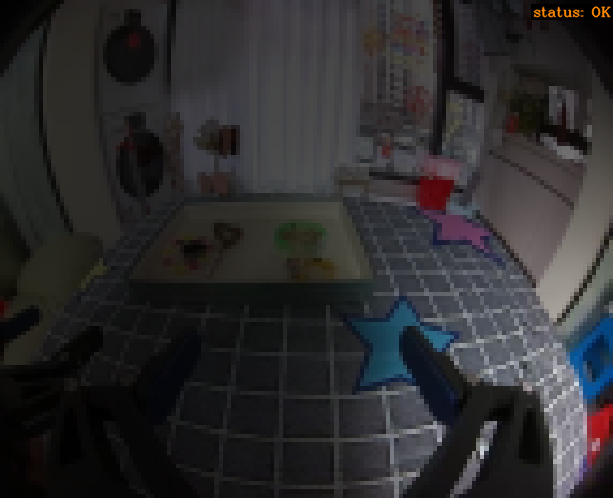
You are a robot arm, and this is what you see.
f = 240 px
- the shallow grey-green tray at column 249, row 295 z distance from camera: 23.5 centimetres.
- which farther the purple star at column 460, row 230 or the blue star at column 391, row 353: The purple star.
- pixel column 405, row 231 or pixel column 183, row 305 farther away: Pixel column 405, row 231.
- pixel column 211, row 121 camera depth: 147.9 centimetres.
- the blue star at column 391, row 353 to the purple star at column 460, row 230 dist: 33.2 centimetres.
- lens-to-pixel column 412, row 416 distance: 14.6 centimetres.
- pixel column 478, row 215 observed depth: 163.0 centimetres.
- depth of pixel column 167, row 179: 156.2 centimetres.
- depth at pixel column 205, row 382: 17.2 centimetres.
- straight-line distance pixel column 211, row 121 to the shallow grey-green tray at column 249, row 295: 177.5 centimetres.
